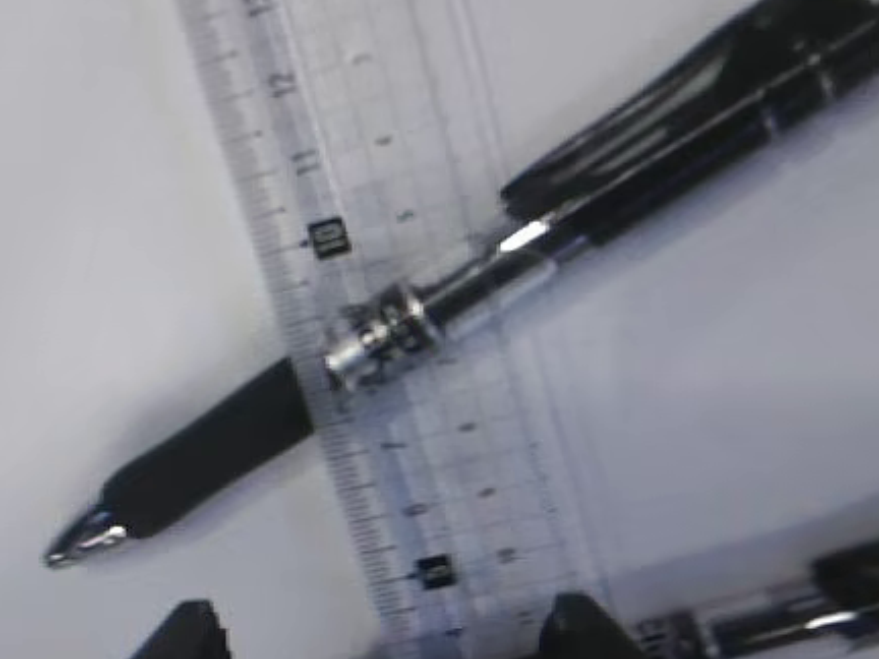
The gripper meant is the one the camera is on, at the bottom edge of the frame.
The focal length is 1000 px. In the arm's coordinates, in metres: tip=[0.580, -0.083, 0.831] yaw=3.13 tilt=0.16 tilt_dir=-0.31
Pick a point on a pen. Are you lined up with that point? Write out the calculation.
Pen: at (808, 43)
Going straight down, the gripper lands at: (402, 505)
Error right in the image ≈ 0.049 m
Error up in the image ≈ 0.066 m
Image right, in the arm's axes = (cos(yaw), sin(yaw)) = (cos(3.13), sin(3.13)) = (-1.000, 0.012)
Image up, in the arm's axes = (-sin(yaw), cos(yaw)) = (-0.012, -1.000)
Move = error right * image right + error up * image up = 0.049 * (-1.000, 0.012) + 0.066 * (-0.012, -1.000) = (-0.050, -0.065) m
Goal = tip + move = (0.580, -0.083) + (-0.050, -0.065) = (0.530, -0.148) m
Length of the move = sqrt((-0.050)^2 + (-0.065)^2) = 0.082 m
Lined up (within 0.02 m)? 0.082 >= 0.02, so no
